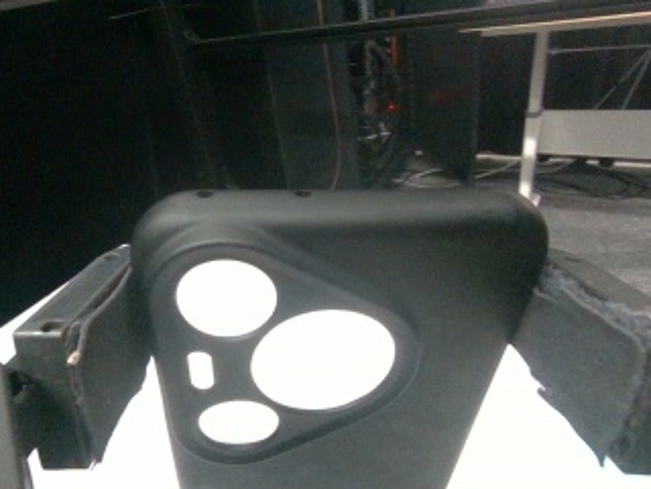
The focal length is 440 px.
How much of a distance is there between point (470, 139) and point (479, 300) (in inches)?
66.07

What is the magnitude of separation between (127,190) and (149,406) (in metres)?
1.13

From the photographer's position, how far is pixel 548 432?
1.038ft

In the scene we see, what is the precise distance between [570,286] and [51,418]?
0.09 meters

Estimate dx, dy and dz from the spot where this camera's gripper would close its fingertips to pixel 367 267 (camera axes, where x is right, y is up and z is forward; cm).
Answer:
(0.8, 0.2, -3.3)

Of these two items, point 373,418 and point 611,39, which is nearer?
point 373,418

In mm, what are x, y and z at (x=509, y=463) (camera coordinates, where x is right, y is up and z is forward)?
(120, -144, 301)

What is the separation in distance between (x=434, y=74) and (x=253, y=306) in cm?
188.1

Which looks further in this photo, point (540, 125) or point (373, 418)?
point (540, 125)

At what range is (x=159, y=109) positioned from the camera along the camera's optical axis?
1.41 metres

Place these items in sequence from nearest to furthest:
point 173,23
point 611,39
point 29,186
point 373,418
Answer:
point 373,418, point 29,186, point 173,23, point 611,39

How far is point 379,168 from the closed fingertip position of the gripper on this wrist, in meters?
1.84

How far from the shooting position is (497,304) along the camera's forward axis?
8.7 centimetres

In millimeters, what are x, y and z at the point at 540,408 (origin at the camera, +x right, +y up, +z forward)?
(154, -119, 333)

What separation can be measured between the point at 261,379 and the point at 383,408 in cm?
2.7

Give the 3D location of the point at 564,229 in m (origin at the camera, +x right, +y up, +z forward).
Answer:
(0.832, 0.053, 1.618)

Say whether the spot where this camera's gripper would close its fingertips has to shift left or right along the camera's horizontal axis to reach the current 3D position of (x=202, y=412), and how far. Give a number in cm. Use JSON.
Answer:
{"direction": "left", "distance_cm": 2.4}

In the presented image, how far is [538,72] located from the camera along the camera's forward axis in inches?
55.04

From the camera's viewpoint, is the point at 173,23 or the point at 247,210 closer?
the point at 247,210

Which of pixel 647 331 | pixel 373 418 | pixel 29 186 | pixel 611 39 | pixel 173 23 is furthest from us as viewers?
pixel 611 39

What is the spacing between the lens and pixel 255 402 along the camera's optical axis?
88 millimetres

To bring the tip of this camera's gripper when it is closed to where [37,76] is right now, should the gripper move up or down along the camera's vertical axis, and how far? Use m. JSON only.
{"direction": "up", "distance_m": 0.427}

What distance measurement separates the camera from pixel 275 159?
1.58m

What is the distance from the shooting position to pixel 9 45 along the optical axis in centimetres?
96.6

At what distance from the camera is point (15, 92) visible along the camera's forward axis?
3.265 feet

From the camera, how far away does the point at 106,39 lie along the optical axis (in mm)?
1199

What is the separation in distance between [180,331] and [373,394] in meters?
0.04
